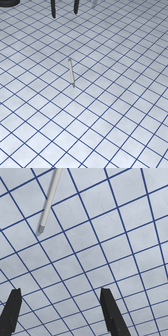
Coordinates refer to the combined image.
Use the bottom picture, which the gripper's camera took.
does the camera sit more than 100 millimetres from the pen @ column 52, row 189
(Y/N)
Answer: Y
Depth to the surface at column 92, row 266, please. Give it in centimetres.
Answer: ~29.5 centimetres
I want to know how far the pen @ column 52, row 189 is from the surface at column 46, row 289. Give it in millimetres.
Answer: ~160 millimetres
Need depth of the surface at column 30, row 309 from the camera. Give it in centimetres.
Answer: ~32.7 centimetres
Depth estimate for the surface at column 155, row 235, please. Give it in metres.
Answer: ~0.280 metres
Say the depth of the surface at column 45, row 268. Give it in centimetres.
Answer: ~28.9 centimetres
